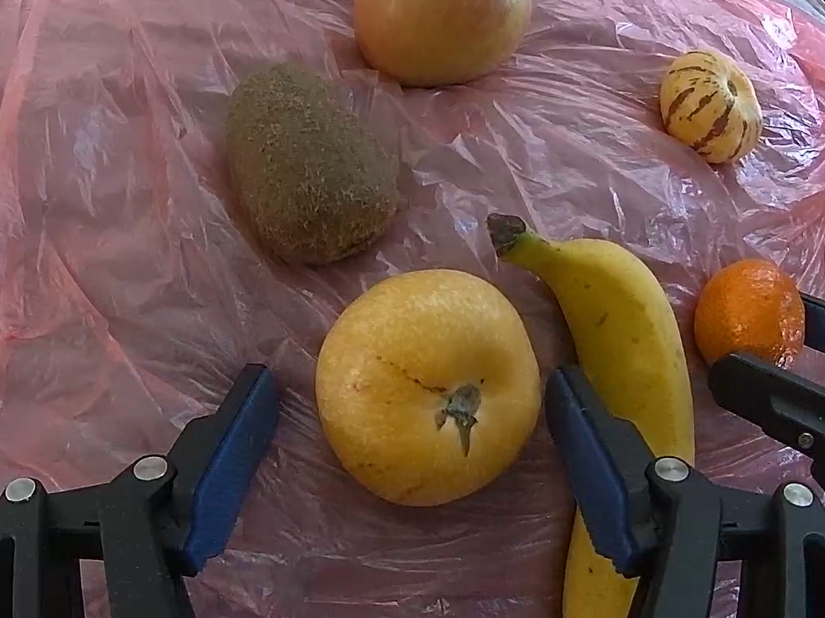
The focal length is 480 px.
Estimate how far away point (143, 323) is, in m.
0.111
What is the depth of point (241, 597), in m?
0.077
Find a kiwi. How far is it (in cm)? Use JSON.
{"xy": [307, 174], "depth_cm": 12.7}
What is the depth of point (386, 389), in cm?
8.9
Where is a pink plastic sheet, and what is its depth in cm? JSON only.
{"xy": [15, 190], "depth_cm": 11.7}
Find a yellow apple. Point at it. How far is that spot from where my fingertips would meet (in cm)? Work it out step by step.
Where the fingertips would meet: pixel (405, 373), depth ~ 13.1 cm
Yellow apple: pixel (428, 384), depth ~ 9.0 cm
Forward = object depth - fingertip depth = 9.0 - 13.1 = -4.1 cm
Right of the fingertips ~ 0.5 cm
Down from the fingertips ~ -0.9 cm
Total distance = sqrt(forward**2 + right**2 + down**2) = sqrt((-4.1)**2 + 0.5**2 + (-0.9)**2) = 4.2 cm
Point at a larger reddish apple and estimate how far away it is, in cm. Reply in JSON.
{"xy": [439, 9], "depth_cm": 15.6}
